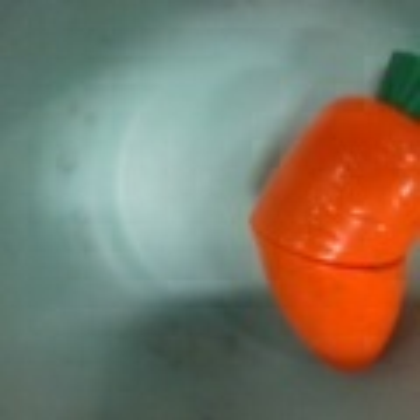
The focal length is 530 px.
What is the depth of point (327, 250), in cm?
10.8
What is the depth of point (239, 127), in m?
0.133
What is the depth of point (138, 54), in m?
0.120
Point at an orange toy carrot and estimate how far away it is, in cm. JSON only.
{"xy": [337, 222], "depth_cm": 10.8}
